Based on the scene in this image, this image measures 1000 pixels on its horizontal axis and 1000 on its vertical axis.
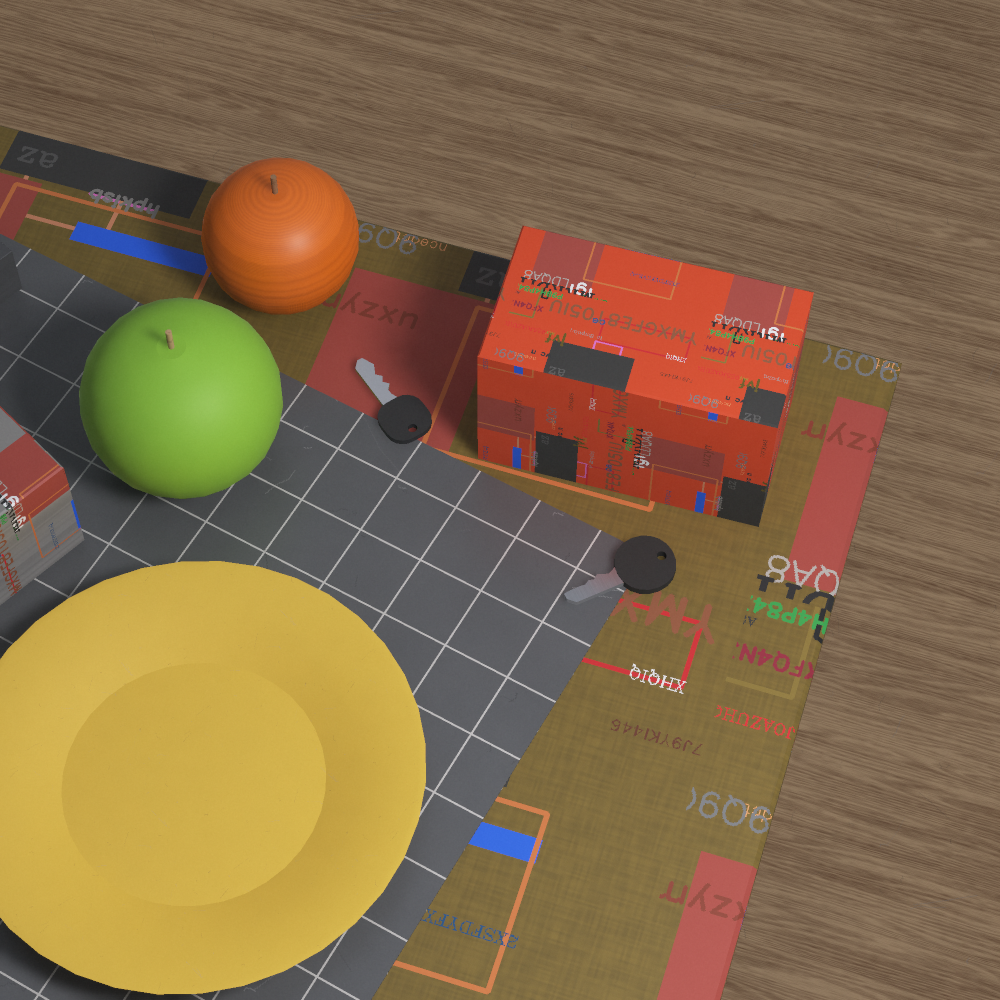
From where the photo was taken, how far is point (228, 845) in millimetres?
932

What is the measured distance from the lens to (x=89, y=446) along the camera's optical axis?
1026 millimetres

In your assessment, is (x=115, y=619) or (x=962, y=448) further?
(x=962, y=448)

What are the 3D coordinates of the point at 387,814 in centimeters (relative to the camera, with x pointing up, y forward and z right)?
(-11.9, 92.7, -4.2)

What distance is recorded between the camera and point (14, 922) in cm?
90.2

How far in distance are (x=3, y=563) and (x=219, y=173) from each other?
4.185 feet

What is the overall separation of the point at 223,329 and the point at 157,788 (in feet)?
0.597

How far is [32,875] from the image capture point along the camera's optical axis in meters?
0.917

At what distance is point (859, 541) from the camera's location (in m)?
2.013

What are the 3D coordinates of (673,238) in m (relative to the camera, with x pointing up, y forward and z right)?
(0.231, 2.167, 0.153)

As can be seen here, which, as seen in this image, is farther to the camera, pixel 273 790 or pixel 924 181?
pixel 924 181

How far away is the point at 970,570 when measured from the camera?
2000 millimetres

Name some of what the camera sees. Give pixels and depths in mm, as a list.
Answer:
- key (632,570): 993 mm
- plate (200,777): 946 mm

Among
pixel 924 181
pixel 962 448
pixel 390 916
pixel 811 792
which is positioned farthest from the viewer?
pixel 924 181

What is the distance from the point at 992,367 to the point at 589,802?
4.061 feet

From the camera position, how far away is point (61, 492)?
96.4cm

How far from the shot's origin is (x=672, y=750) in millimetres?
958

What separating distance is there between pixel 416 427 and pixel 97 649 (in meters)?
0.165
